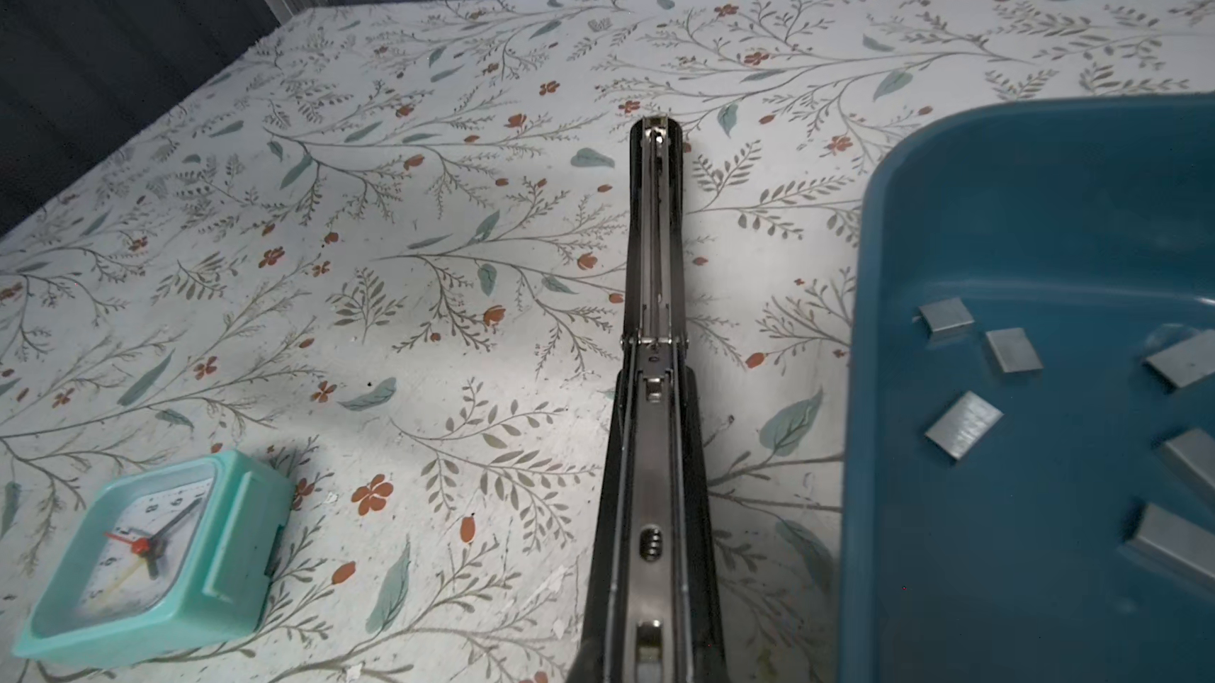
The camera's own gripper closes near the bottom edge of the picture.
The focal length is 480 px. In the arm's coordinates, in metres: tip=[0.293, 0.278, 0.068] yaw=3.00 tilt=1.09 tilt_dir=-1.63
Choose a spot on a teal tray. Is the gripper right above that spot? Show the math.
Teal tray: pixel (1098, 203)
Going straight down, the gripper lands at: (643, 669)
Error right in the image ≈ 0.153 m
Error up in the image ≈ 0.128 m
Image right, in the arm's axes = (cos(yaw), sin(yaw)) = (cos(3.00), sin(3.00)) = (-0.990, 0.141)
Image up, in the arm's axes = (-sin(yaw), cos(yaw)) = (-0.141, -0.990)
Move = error right × image right + error up × image up = 0.153 × (-0.990, 0.141) + 0.128 × (-0.141, -0.990) = (-0.170, -0.105) m
Target = tip + move = (0.293, 0.278) + (-0.170, -0.105) = (0.123, 0.173) m
Distance to move = √((-0.170)² + (-0.105)²) = 0.200 m
Lined up (within 0.02 m)? 0.200 ≥ 0.02, so no
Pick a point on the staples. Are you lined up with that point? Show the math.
Staples: pixel (958, 421)
Going straight down, the gripper lands at: (643, 669)
Error right in the image ≈ 0.101 m
Error up in the image ≈ 0.073 m
Image right, in the arm's axes = (cos(yaw), sin(yaw)) = (cos(3.00), sin(3.00)) = (-0.990, 0.141)
Image up, in the arm's axes = (-sin(yaw), cos(yaw)) = (-0.141, -0.990)
Move = error right × image right + error up × image up = 0.101 × (-0.990, 0.141) + 0.073 × (-0.141, -0.990) = (-0.110, -0.058) m
Target = tip + move = (0.293, 0.278) + (-0.110, -0.058) = (0.183, 0.220) m
Distance to move = √((-0.110)² + (-0.058)²) = 0.124 m
Lined up (within 0.02 m)? 0.124 ≥ 0.02, so no
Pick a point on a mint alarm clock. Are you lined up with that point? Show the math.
Mint alarm clock: pixel (152, 557)
Going straight down, the gripper lands at: (643, 669)
Error right in the image ≈ -0.182 m
Error up in the image ≈ 0.043 m
Image right, in the arm's axes = (cos(yaw), sin(yaw)) = (cos(3.00), sin(3.00)) = (-0.990, 0.141)
Image up, in the arm's axes = (-sin(yaw), cos(yaw)) = (-0.141, -0.990)
Move = error right × image right + error up × image up = -0.182 × (-0.990, 0.141) + 0.043 × (-0.141, -0.990) = (0.174, -0.068) m
Target = tip + move = (0.293, 0.278) + (0.174, -0.068) = (0.467, 0.210) m
Distance to move = √(0.174² + (-0.068)²) = 0.187 m
Lined up (within 0.02 m)? 0.187 ≥ 0.02, so no
